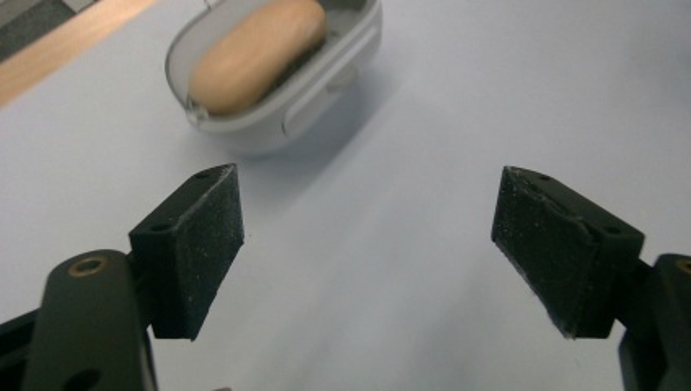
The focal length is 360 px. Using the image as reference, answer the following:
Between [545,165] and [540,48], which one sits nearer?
[545,165]

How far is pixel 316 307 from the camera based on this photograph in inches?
7.71

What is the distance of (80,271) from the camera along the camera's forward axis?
0.07m

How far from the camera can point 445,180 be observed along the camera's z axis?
0.731ft

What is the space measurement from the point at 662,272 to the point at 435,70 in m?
0.22

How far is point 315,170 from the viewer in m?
0.22

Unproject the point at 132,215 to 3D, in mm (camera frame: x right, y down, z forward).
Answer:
(-129, 12, 213)

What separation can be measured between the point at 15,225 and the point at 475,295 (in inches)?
10.75

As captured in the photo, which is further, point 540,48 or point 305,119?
point 540,48

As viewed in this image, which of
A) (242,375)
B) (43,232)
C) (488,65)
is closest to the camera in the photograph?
(242,375)

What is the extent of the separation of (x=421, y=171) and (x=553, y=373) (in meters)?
0.13

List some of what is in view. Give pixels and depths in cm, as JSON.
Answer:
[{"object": "bar", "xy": [256, 52], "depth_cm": 19.1}, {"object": "dish", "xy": [326, 90], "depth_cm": 18.8}]

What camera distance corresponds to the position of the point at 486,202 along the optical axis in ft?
0.71

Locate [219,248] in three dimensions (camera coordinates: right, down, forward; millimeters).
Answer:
(-33, 14, 93)

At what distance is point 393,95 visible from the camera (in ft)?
0.81

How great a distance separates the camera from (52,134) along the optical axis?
23.3 centimetres

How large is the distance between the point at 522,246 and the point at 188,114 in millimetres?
170

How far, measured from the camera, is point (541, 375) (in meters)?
0.18
